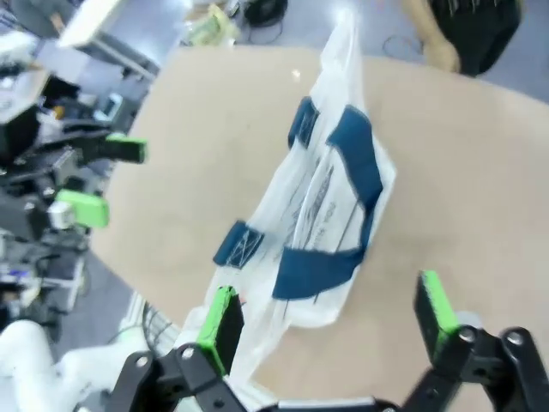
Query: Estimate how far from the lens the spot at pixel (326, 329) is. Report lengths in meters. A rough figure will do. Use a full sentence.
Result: The spot at pixel (326, 329) has a depth from the camera of 0.43 meters.
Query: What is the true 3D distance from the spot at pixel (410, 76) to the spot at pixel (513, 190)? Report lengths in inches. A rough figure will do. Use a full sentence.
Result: Taking depth into account, the spot at pixel (410, 76) and the spot at pixel (513, 190) are 10 inches apart.
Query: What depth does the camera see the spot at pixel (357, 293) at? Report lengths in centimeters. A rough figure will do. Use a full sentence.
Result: Looking through the camera, the spot at pixel (357, 293) is about 43 centimeters away.
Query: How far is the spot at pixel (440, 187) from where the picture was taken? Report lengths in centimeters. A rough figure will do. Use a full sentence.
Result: Relative to the camera, the spot at pixel (440, 187) sits at a depth of 40 centimeters.
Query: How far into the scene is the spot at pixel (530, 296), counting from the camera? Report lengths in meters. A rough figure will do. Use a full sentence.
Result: The depth of the spot at pixel (530, 296) is 0.30 meters.
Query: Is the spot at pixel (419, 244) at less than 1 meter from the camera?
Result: yes
